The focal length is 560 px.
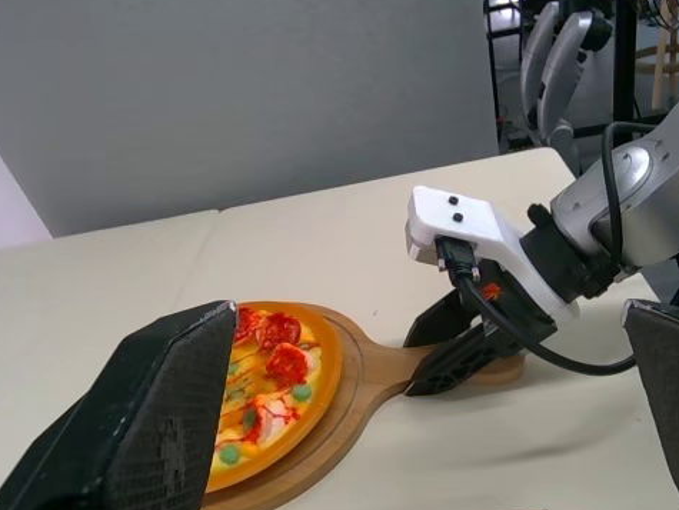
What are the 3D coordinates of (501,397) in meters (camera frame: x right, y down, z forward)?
(0.097, 0.086, 0.328)

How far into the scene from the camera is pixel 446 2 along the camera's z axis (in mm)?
624

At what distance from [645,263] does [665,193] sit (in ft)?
0.141

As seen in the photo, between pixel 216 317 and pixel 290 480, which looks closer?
pixel 216 317

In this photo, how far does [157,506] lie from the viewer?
0.223 feet

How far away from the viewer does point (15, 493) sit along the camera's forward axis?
0.196ft

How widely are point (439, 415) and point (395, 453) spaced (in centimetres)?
3.6

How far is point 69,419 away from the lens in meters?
0.066

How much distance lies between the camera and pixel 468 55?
656 mm

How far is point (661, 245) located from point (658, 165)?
0.042 m

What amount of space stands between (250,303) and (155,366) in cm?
36.7

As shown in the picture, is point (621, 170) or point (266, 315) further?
point (266, 315)

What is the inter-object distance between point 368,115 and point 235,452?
479 millimetres

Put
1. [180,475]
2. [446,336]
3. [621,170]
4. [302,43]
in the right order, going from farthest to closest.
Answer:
[302,43] > [446,336] > [621,170] > [180,475]

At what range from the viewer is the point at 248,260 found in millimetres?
570

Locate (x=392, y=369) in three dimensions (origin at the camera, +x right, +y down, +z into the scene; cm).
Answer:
(3.5, 7.6, 37.0)

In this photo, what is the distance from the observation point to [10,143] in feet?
2.536

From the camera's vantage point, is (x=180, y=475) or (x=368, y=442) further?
(x=368, y=442)

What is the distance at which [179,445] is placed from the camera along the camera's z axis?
0.245 feet

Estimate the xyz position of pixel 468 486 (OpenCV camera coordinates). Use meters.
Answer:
(0.068, 0.122, 0.289)

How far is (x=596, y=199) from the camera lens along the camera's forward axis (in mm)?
286

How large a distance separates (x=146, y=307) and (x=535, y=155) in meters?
0.434

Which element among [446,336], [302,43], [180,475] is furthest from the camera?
[302,43]
